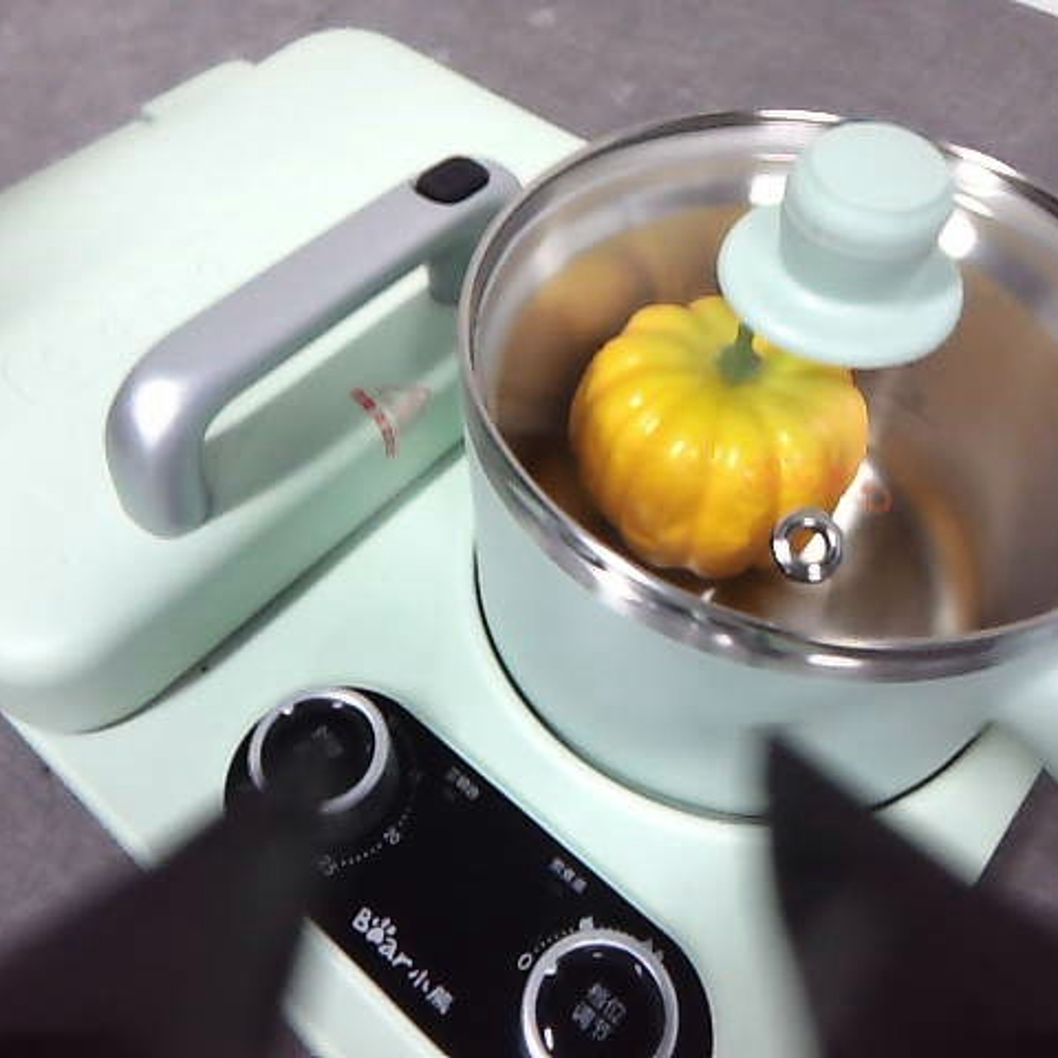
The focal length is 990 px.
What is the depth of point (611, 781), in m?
0.253
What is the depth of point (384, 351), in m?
0.285
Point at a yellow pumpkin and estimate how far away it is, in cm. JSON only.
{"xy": [710, 430], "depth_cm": 25.3}
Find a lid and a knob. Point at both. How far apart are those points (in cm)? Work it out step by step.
Lid: pixel (1023, 474), depth ≈ 25.3 cm
Knob: pixel (598, 992), depth ≈ 20.6 cm
Difference across the image ≈ 15.5 cm
Depth difference = 25.3 − 20.6 = 4.7 cm
Distance = √(difference across the image² + depth difference²) = √(15.5² + 4.7²) = 16.2 cm
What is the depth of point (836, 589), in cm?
28.9
